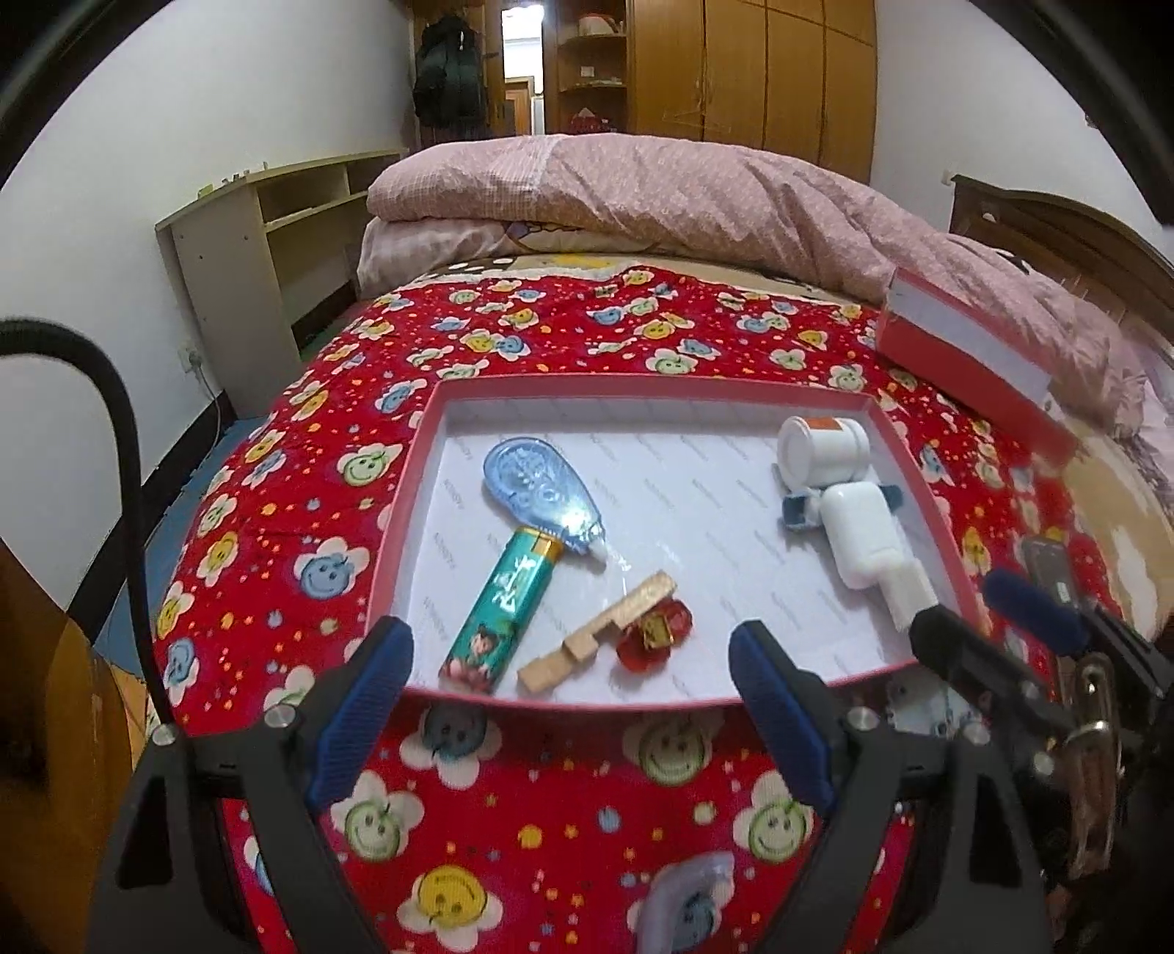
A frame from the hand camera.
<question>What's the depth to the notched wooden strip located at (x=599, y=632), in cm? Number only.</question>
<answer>17.8</answer>
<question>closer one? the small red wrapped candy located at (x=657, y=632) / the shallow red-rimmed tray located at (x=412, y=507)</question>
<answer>small red wrapped candy</answer>
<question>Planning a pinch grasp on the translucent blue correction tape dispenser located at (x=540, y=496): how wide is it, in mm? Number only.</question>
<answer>39</answer>
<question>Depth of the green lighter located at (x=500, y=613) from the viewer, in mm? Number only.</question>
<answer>180</answer>
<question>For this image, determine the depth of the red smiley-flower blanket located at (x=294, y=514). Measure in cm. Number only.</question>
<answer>22.3</answer>
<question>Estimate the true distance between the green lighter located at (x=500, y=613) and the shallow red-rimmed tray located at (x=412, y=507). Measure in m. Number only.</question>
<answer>0.069</answer>
